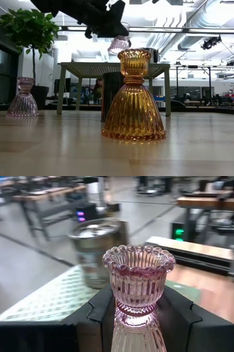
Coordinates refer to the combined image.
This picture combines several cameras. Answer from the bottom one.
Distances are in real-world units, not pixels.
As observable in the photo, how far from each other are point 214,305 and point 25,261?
3.084 m

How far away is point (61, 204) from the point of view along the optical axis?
11.678ft

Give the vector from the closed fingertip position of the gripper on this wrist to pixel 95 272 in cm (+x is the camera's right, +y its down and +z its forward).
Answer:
(-4.5, -0.7, 13.2)

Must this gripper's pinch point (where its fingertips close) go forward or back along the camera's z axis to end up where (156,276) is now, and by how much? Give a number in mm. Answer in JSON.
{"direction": "back", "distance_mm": 32}

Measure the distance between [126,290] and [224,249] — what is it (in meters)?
0.718

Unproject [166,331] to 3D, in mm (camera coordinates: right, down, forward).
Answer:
(26, 36, 82)

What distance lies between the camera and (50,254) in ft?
9.711

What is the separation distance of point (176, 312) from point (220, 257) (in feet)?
2.060

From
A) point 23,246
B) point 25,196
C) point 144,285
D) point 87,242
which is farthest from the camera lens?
point 23,246

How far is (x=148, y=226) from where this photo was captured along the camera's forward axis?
3440 mm

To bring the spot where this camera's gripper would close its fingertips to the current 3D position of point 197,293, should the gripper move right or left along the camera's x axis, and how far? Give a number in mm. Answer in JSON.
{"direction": "right", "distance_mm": 108}

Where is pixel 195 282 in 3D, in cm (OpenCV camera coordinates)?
(24.6, 5.9, 48.9)

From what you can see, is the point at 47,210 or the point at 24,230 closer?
the point at 47,210

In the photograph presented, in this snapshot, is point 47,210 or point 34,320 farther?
point 47,210

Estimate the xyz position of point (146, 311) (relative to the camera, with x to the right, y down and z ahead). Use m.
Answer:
(0.017, 0.027, 0.089)

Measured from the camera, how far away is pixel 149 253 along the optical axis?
0.101 meters

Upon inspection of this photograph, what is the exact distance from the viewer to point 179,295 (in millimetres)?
83

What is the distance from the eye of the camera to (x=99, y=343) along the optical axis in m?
0.061

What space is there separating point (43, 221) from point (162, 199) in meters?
3.648

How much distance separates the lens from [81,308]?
7.1 centimetres

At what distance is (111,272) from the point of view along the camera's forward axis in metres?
0.084

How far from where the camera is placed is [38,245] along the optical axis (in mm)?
3384

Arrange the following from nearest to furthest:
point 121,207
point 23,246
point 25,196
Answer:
1. point 25,196
2. point 23,246
3. point 121,207

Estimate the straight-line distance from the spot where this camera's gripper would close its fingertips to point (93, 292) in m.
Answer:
0.163

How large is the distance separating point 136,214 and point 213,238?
8.001ft

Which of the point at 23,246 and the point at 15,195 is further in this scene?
the point at 23,246

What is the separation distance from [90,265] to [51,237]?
3.774 metres
